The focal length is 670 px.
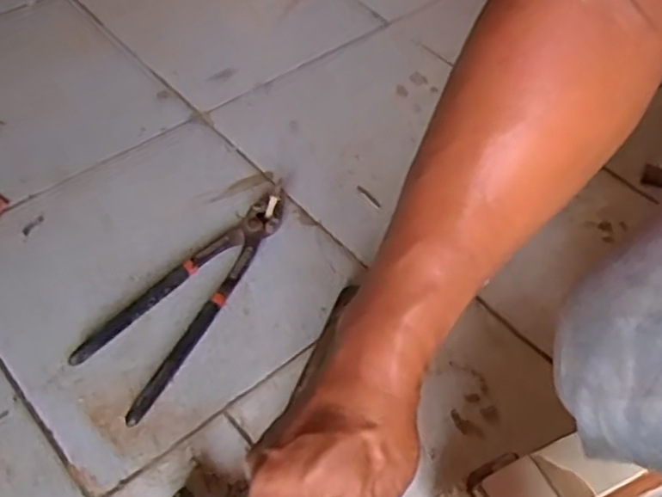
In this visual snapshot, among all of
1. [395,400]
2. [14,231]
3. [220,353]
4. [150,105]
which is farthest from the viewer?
[150,105]

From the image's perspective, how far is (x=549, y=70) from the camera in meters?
0.319

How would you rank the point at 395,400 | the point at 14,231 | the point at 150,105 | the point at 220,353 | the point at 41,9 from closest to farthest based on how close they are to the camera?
the point at 395,400 → the point at 220,353 → the point at 14,231 → the point at 150,105 → the point at 41,9

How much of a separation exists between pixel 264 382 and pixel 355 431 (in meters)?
0.241

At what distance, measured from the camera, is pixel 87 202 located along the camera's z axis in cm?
64.7

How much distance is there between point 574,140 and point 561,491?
197mm

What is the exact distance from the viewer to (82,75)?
0.766 metres

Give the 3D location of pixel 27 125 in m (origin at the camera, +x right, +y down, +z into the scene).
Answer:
(-0.321, -0.129, 0.709)

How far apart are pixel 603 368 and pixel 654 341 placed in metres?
0.026

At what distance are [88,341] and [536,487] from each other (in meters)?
0.364

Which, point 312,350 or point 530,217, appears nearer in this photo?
point 530,217

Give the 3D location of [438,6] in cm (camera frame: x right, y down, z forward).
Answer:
(14.6, -33.1, 91.8)

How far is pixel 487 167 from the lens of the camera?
329mm

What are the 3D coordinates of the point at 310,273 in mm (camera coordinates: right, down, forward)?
(-19, 24, 624)

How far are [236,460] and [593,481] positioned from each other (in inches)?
10.15

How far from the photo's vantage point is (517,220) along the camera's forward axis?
1.107 ft

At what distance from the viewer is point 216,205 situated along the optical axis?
667 millimetres

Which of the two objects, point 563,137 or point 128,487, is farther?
point 128,487

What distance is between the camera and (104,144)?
0.698 metres

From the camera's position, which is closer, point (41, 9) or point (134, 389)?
point (134, 389)

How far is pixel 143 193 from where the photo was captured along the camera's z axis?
0.658 meters

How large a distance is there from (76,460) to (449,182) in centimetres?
35.6

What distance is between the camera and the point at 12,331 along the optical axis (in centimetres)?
55.5
